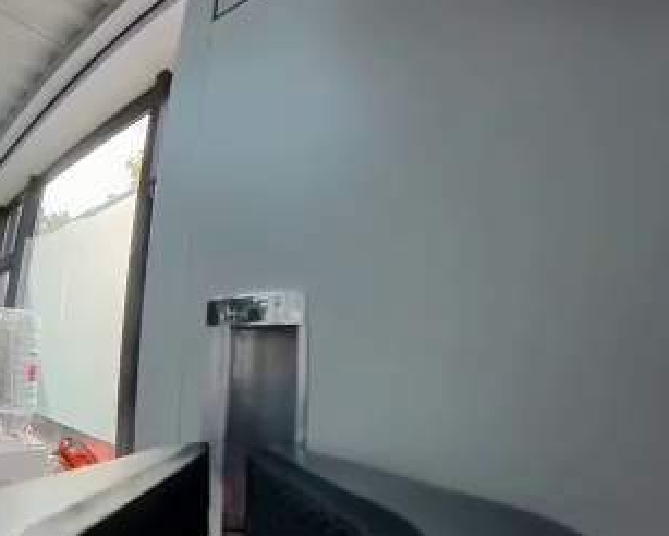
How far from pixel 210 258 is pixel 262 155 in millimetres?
47

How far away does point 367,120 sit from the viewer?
11.9 cm

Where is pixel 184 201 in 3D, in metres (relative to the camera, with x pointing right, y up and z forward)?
(-0.066, 0.031, 0.135)

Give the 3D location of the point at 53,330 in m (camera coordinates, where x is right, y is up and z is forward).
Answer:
(-1.597, -0.369, 1.425)

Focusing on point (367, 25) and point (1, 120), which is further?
point (1, 120)

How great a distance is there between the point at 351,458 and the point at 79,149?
2.445 m

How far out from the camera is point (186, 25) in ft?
0.583

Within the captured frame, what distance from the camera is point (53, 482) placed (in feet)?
0.169

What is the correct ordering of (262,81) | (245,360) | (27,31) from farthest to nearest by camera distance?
1. (27,31)
2. (262,81)
3. (245,360)

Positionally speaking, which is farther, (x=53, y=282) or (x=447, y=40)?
(x=53, y=282)

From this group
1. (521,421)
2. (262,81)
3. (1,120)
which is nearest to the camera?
(521,421)

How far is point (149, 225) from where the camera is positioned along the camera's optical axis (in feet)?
3.849

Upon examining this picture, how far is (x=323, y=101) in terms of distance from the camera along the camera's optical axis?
124 millimetres

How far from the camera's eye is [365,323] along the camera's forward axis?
108 mm

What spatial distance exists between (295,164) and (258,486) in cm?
11.3

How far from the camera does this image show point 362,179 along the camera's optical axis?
11.6 cm

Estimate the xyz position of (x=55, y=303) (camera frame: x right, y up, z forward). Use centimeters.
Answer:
(-161.8, -21.4, 147.1)

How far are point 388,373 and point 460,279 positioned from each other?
0.120ft

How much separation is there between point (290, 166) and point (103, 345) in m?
1.544

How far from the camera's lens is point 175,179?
0.141 m

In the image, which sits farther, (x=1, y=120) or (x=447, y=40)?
(x=1, y=120)

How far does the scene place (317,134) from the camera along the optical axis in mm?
122

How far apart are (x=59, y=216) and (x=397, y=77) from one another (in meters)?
2.399
